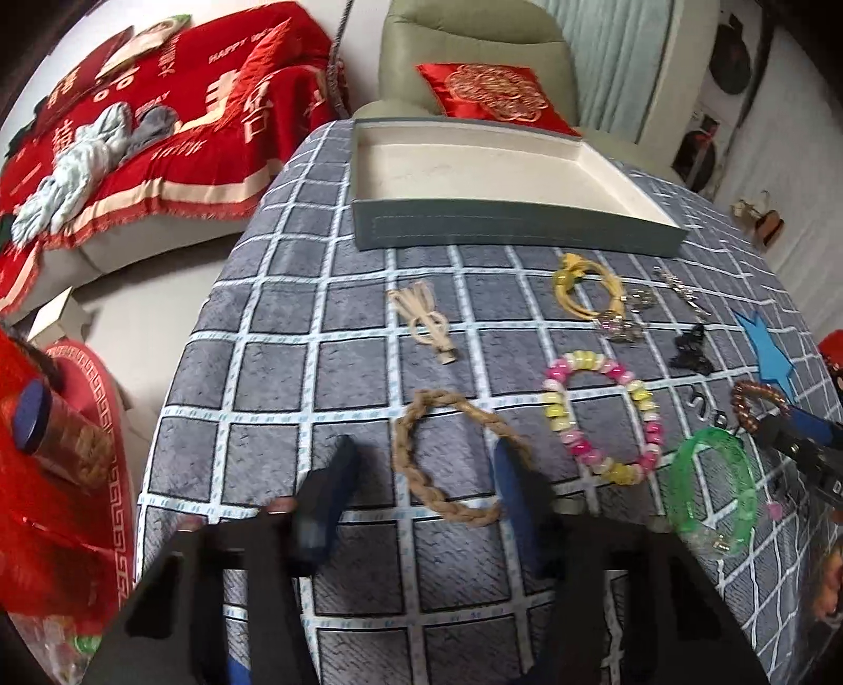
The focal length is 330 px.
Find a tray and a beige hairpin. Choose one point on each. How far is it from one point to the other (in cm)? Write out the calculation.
Tray: at (428, 182), depth ≈ 24.5 cm
Beige hairpin: at (414, 303), depth ≈ 16.7 cm
Difference across the image ≈ 12.1 cm
Depth difference = 24.5 - 16.7 = 7.8 cm
Straight-line distance = sqrt(difference across the image^2 + depth difference^2) = sqrt(12.1^2 + 7.8^2) = 14.4 cm
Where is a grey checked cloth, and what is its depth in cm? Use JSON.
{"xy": [300, 353], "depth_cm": 14.8}
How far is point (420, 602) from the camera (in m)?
0.093
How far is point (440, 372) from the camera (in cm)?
14.6
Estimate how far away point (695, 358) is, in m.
0.153
